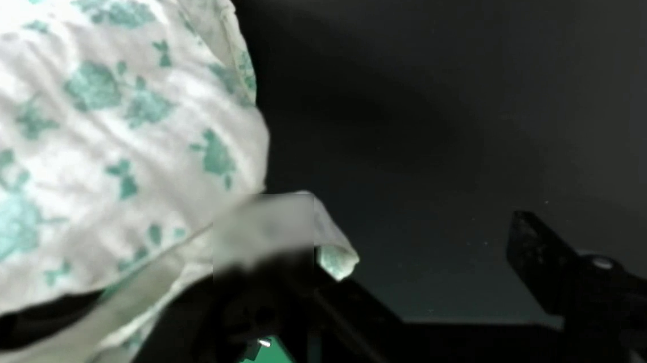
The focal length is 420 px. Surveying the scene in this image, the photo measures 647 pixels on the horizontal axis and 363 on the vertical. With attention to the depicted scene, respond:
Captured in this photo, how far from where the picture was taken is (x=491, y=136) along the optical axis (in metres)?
0.20

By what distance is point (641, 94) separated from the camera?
0.525ft

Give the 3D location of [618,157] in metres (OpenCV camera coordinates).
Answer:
(0.132, -0.011, 0.181)

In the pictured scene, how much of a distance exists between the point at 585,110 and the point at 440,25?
0.07 metres

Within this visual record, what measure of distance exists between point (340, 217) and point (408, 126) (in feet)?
0.29

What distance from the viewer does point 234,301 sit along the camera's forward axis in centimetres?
10.9

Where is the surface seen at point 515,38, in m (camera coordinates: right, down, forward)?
(0.076, -0.057, 0.161)

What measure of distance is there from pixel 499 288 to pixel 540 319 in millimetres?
42

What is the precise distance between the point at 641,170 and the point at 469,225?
8.8cm

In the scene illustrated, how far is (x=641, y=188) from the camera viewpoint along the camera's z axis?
0.19 m

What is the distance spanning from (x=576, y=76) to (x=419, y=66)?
6.3 cm

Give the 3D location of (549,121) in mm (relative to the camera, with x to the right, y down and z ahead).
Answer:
(100, -26, 181)

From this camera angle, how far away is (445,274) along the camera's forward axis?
0.922 ft

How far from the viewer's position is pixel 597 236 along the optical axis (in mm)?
216

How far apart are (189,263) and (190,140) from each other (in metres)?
0.03

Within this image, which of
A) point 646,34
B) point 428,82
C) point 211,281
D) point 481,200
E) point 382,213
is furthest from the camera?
point 382,213

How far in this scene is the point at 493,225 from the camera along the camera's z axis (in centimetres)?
23.5

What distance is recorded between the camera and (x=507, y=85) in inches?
6.91

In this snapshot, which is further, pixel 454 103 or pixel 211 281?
pixel 454 103

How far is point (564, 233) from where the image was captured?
222 millimetres

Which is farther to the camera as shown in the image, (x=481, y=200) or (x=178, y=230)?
(x=481, y=200)

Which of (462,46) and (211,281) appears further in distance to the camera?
(462,46)

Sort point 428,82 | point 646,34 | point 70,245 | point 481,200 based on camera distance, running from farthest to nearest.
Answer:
point 481,200
point 428,82
point 646,34
point 70,245
